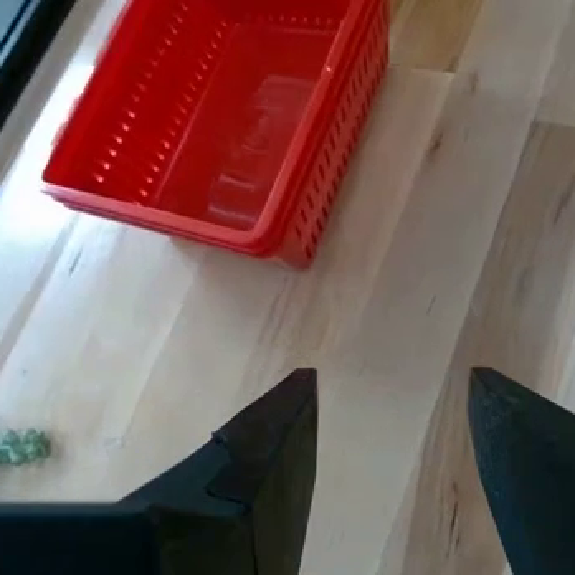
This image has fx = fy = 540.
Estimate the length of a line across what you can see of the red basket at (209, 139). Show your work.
True size ≈ 12.0 cm
Edges: (96, 70), (357, 138)
Apparent size = √((357 − 96)² + (138 − 70)²) = 270 px
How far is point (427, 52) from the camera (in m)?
0.281
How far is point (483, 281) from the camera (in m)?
0.236
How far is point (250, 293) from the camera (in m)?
0.264
